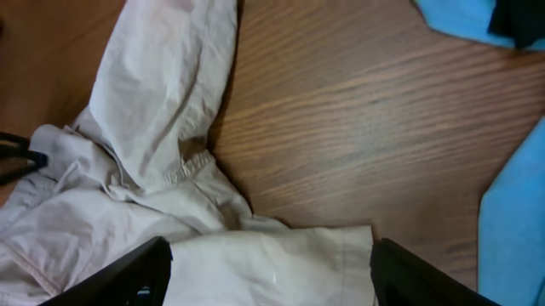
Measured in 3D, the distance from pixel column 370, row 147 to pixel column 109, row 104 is 28.3 cm.
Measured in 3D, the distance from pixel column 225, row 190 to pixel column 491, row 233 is 23.5 cm.
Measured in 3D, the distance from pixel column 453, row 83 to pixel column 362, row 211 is 13.4 cm.
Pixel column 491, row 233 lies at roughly 21.4 cm from the camera.
